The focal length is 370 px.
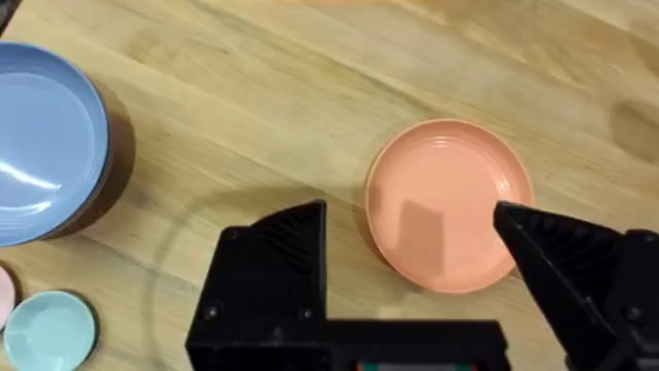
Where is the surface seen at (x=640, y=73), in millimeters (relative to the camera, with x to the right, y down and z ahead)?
(369, -136, 440)

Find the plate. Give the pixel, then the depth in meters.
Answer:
(447, 201), 0.403 meters

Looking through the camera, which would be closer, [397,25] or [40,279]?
[40,279]

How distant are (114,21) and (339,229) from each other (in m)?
0.325

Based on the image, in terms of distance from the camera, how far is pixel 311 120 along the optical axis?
402 mm

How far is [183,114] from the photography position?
39.2 cm

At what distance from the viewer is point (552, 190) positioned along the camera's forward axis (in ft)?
1.356

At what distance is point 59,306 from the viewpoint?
1.157 feet

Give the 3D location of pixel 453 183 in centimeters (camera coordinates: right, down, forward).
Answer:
(13.7, -0.6, 40.5)

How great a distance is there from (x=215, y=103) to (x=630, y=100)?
1.547 feet

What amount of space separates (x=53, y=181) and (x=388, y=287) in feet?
1.119

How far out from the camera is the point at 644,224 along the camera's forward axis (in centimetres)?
41.7

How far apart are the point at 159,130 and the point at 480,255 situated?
1.187ft

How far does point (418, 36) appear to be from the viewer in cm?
42.3

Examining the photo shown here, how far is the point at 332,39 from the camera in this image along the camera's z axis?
0.415m

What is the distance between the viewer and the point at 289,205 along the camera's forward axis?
0.389 m

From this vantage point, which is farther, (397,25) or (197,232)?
(397,25)

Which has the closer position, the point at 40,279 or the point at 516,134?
the point at 40,279
